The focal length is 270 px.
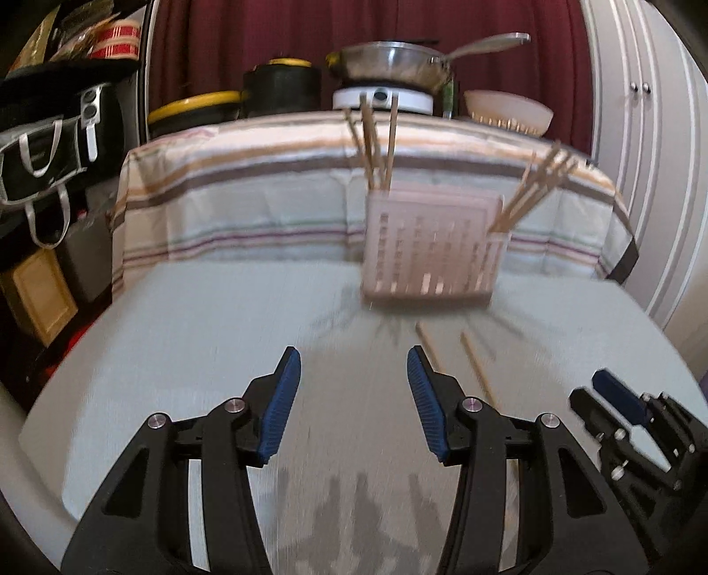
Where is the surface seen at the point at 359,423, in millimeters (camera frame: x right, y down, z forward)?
(4, 113, 204)

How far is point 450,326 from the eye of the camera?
0.307 meters

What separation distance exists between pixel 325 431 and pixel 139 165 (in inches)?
28.80

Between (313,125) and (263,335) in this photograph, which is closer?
(263,335)

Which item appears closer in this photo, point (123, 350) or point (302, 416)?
point (302, 416)

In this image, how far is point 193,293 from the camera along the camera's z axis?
35.2cm

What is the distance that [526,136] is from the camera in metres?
0.443

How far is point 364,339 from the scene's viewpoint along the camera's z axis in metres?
0.290

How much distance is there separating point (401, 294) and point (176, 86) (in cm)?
113.6

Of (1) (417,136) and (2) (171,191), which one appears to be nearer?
(1) (417,136)

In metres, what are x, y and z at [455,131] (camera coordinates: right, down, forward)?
(0.199, -0.303, 0.448)

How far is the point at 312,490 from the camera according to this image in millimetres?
152

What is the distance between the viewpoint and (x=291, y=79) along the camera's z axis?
0.500 m

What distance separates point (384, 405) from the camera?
0.218 metres

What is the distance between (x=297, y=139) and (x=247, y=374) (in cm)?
39.4

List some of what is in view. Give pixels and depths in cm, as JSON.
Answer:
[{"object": "black pot", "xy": [283, 84], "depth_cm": 50.2}, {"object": "pink slotted utensil basket", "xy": [431, 247], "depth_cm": 29.6}, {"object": "striped cloth", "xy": [265, 186], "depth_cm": 46.9}, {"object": "white bowl", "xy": [508, 110], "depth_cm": 42.2}, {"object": "wok", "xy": [393, 66], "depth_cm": 42.6}]

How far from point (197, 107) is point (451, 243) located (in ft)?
2.192

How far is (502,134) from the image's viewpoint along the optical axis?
44.7cm
